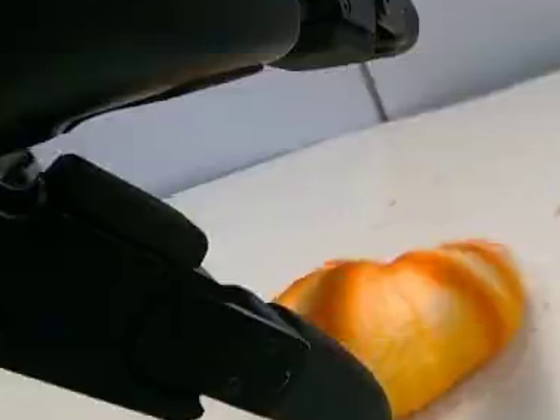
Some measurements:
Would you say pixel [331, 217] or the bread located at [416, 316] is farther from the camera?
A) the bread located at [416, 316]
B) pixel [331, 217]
B
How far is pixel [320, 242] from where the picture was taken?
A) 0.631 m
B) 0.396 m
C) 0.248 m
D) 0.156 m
B
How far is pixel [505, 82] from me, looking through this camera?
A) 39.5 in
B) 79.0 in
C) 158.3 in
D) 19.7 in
D
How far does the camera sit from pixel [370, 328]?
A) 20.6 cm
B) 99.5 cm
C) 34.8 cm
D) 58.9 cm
A
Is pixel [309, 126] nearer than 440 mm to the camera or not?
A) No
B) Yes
A
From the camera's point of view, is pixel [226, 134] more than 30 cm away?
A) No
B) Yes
B
